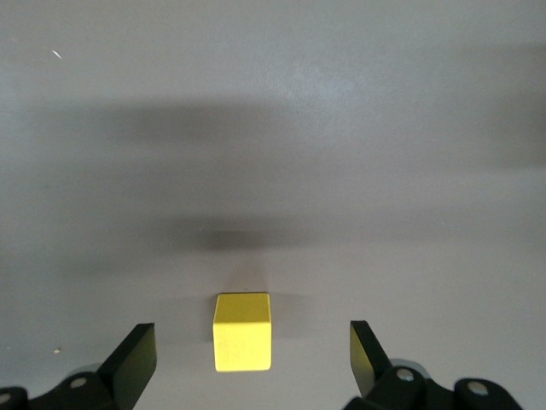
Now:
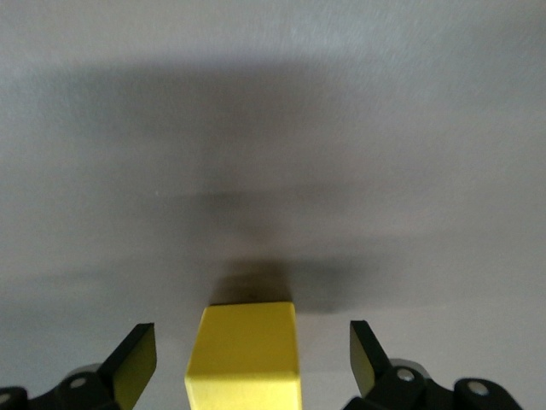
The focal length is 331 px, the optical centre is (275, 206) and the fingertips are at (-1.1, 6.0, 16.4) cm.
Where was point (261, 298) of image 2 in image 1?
[251, 290]
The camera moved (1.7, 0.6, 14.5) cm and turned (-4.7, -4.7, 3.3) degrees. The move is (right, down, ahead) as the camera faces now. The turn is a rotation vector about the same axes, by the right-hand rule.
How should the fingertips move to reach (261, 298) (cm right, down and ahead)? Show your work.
Match in image 1: (251, 290)
Lens distortion: small
Without the rotation = (251, 290) rotated by (4.7, 4.7, -3.3) degrees = (282, 262)
Disparity in y = 262 - 298 = -36 px
Pixels from centre = 262 - 206 = 56 px
Depth = (focal length * move down - pixels from centre * move ahead) / disparity = (331 * 0.6 - 56 * 14.5) / (-36) = (198.6 - 812) / (-36) = -613.4 / (-36) = 17.0 cm
Right of the camera = (x - centre x) * depth / focal length = (261 - 275) * 17.0 / 331 = -0.7 cm
Down from the camera = (y - centre y) * depth / focal length = (298 - 206) * 17.0 / 331 = 4.7 cm
Offset = (right, down, depth) - fingertips = (-0.7, 4.7, 17.0) - (-1.1, 6.0, 16.4) = (0.4, -1.3, 0.6) cm
If I closed now, would that point be between the fingertips? maybe
